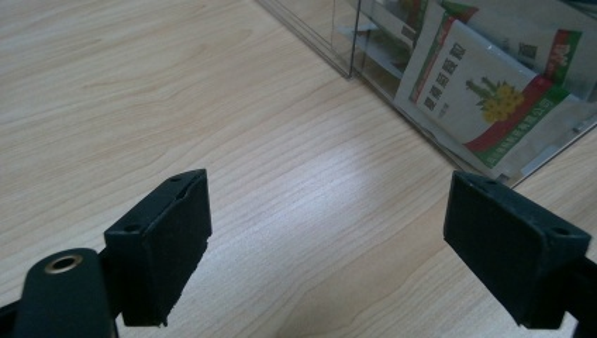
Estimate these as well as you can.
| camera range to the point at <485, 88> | 14.5 cm |
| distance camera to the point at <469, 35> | 14.0 cm |
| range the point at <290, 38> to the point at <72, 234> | 21.2 cm |
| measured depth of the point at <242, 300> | 14.7 cm |
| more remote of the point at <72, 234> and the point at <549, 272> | The point at <72, 234> |
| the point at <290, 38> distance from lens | 26.3 cm |
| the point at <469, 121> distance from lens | 16.2 cm |
